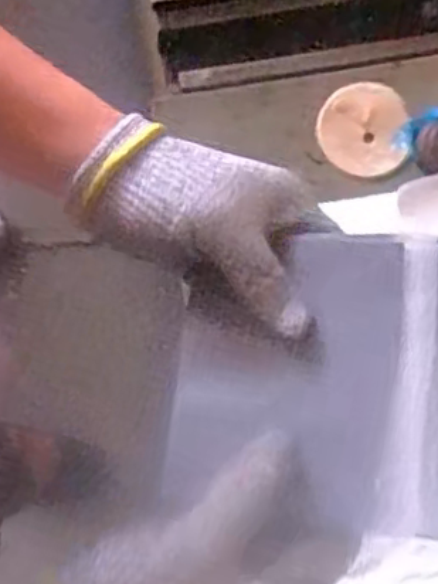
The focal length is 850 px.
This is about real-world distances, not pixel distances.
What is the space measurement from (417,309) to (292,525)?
0.104 meters

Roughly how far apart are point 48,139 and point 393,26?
0.751 m

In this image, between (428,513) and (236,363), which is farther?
(236,363)

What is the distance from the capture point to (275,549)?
13.56 inches

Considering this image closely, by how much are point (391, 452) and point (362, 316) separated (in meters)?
0.058

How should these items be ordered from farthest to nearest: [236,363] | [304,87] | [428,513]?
[304,87], [236,363], [428,513]

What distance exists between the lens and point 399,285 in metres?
0.377

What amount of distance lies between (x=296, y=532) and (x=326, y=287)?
104mm

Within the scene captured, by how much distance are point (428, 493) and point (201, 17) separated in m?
0.801

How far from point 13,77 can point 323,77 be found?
2.141 feet

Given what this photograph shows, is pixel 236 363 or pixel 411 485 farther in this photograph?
pixel 236 363

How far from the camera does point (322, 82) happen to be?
3.215 feet

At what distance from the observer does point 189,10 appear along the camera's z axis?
3.329 feet

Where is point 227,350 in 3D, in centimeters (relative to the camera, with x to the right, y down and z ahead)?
(0.3, 2.6, 39.4)

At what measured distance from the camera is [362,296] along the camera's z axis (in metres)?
0.380

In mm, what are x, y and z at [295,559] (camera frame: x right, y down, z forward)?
(29, 101, 342)

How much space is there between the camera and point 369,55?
99.0cm

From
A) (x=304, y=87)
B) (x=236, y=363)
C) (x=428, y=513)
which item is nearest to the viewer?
(x=428, y=513)

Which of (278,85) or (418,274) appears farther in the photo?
(278,85)

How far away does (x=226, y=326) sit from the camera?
0.398 meters

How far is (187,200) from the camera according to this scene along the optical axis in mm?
368

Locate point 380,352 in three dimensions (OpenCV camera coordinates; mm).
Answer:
(68, 25, 375)

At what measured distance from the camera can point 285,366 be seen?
1.257 feet
